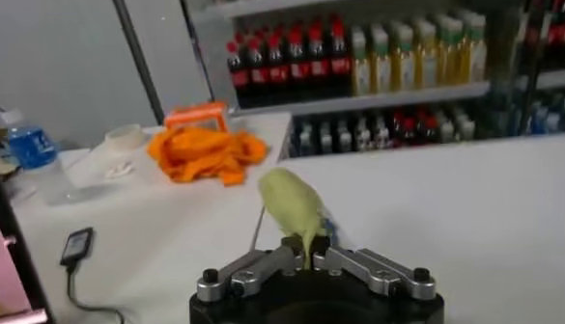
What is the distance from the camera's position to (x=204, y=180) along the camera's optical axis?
0.656m

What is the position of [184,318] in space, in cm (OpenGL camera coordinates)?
(-11.7, -18.9, -38.1)

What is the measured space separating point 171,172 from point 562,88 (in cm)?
137.8

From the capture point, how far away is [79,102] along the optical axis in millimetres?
1834

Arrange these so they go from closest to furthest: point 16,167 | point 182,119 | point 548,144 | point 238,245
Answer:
point 238,245 → point 548,144 → point 182,119 → point 16,167

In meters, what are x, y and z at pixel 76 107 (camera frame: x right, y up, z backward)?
(-1.195, 0.316, -1.850)

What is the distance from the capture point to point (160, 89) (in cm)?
175.2

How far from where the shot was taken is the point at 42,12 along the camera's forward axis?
63.51 inches

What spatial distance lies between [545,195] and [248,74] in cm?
88.9

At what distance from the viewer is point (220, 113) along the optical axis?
756 millimetres

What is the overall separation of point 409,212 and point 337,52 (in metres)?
0.708

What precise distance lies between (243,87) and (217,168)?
21.25 inches

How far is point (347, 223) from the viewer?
1.557 feet

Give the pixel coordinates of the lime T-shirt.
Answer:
[291,202]

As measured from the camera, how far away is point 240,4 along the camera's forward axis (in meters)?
0.992

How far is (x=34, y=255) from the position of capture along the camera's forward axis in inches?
21.51

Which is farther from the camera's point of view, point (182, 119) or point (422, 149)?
point (182, 119)

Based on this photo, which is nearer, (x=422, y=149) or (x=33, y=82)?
(x=422, y=149)
